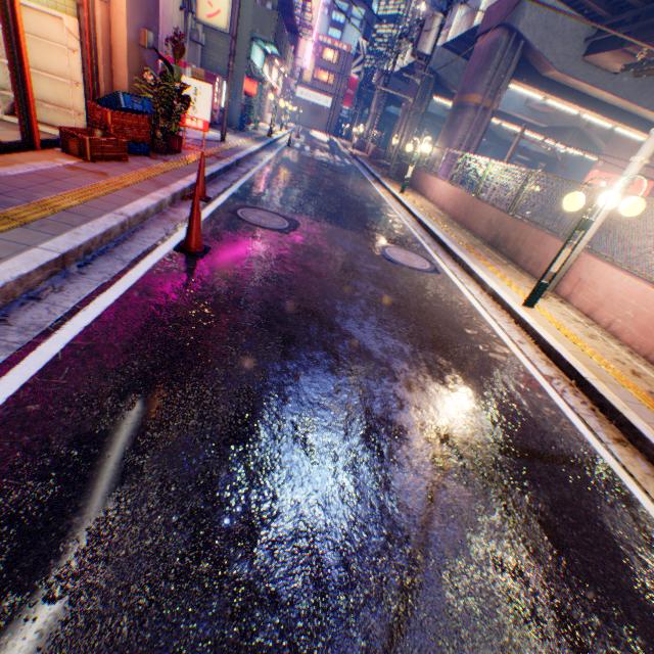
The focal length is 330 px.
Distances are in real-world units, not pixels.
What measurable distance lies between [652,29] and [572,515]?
65.3 feet

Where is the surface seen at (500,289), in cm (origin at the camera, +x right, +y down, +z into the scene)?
(349, -75, 659)

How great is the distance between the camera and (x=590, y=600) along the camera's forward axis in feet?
6.75

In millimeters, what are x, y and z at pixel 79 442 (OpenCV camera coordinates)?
(-1487, 696, 1962)

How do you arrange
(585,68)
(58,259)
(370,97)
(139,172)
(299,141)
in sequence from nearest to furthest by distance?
(58,259) < (139,172) < (585,68) < (299,141) < (370,97)

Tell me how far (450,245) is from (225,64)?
53.9 ft

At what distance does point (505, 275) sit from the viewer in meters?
7.75

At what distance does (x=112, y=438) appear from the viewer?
204cm

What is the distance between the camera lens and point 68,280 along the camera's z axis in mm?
3191

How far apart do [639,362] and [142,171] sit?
938 cm

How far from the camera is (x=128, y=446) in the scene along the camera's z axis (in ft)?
6.66

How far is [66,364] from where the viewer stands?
2402 millimetres

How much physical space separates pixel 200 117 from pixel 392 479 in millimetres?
10874

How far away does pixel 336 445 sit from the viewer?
8.18 feet

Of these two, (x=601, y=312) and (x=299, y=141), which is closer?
(x=601, y=312)

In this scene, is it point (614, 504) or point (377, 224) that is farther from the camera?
point (377, 224)

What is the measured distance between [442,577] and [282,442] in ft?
4.16

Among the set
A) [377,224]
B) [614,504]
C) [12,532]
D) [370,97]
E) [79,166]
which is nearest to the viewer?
[12,532]

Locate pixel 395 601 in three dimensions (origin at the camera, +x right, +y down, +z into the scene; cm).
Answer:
(37, 147, 175)

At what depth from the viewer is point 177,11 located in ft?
39.8

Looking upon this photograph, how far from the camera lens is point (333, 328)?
390 cm

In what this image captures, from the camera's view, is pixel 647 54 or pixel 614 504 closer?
pixel 614 504

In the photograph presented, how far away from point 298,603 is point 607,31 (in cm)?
864
